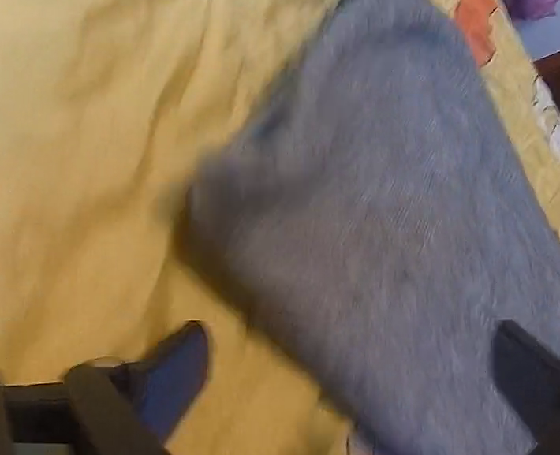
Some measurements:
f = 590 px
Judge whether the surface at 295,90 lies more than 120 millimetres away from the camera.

yes

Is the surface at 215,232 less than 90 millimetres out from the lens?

no

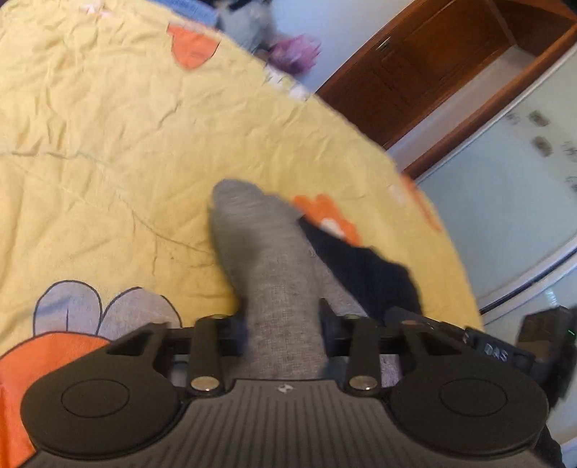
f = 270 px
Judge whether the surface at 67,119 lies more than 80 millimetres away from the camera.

yes

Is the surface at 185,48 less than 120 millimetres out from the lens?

no

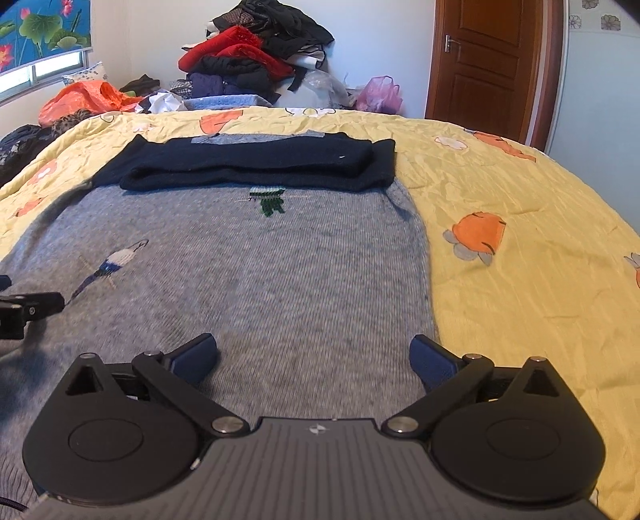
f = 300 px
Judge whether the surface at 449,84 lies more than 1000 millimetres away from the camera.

yes

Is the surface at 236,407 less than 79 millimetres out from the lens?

no

